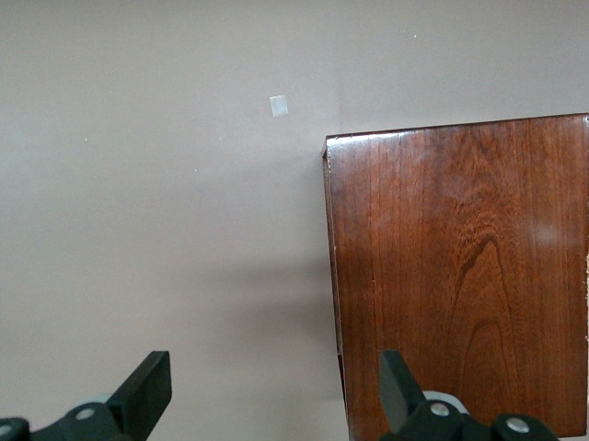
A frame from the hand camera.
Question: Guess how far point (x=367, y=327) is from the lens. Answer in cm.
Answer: 37.6 cm

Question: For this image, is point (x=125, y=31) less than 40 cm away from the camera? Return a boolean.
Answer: False

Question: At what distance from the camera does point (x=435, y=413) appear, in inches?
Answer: 4.0 in

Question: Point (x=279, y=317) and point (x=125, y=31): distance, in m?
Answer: 0.515 m

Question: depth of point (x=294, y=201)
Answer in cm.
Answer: 57.1 cm

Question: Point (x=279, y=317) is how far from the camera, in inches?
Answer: 23.5 in

